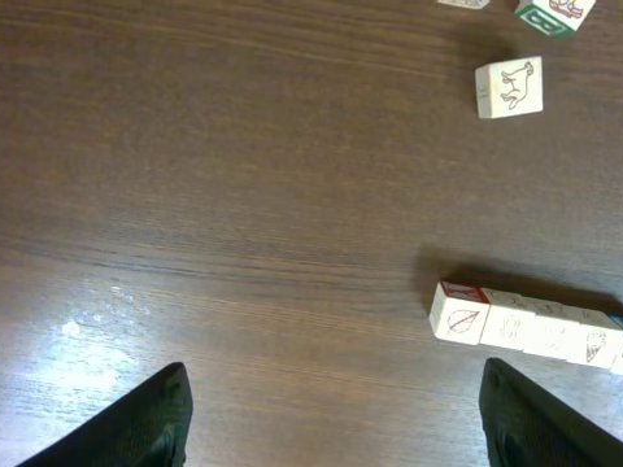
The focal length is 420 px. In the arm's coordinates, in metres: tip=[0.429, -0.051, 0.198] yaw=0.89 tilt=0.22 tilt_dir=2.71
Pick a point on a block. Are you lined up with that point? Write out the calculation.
Block: at (549, 23)
Where the gripper would land: (353, 211)
Gap right in the image ≈ 0.110 m
Gap up in the image ≈ 0.116 m
Image right, in the arm's axes = (cos(yaw), sin(yaw)) = (cos(0.89), sin(0.89)) = (0.629, 0.777)
Image up, in the arm's axes = (-sin(yaw), cos(yaw)) = (-0.777, 0.629)
Move = gap right × image right + gap up × image up = 0.110 × (0.629, 0.777) + 0.116 × (-0.777, 0.629) = (-0.021, 0.158) m
New position = tip + move = (0.429, -0.051) + (-0.021, 0.158) = (0.408, 0.107) m
Length of the move = √((-0.021)² + 0.158²) = 0.159 m
Lined up (within 0.02 m)? 0.159 ≥ 0.02, so no
